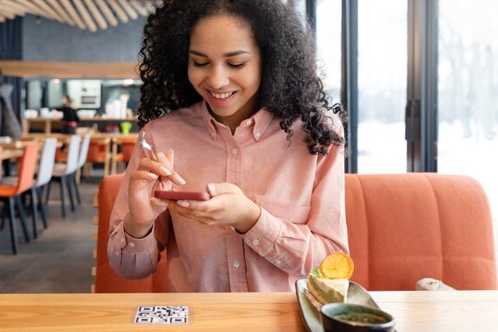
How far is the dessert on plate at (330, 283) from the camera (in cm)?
95.9
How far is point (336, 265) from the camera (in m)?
0.969
